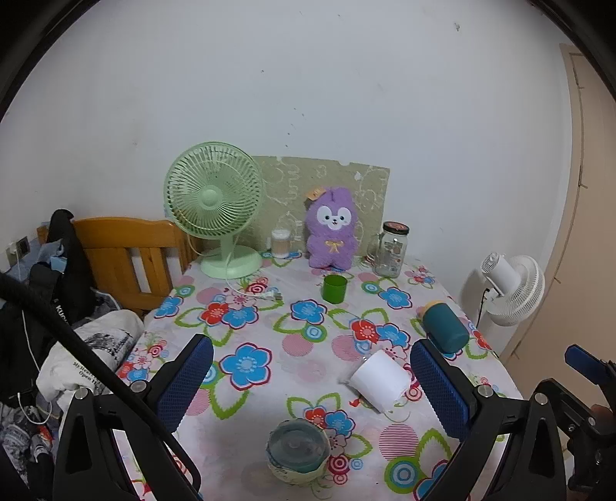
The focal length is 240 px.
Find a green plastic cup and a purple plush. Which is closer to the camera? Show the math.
Green plastic cup: at (334, 284), depth ≈ 53.3 cm
Purple plush: at (332, 216), depth ≈ 61.6 cm
Depths: 53.3 < 61.6
Closer to the camera: green plastic cup
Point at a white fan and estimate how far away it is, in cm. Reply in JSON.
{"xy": [510, 282], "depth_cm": 61.6}
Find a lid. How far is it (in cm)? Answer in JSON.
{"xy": [392, 227], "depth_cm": 57.6}
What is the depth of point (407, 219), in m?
0.711
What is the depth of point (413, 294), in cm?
56.2
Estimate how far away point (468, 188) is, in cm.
65.9
